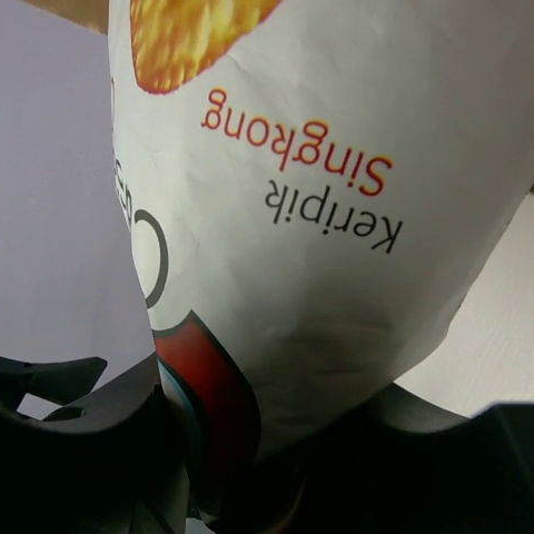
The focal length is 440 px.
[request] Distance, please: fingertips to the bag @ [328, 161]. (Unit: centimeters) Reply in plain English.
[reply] The distance separating the bag from the fingertips is 9cm.
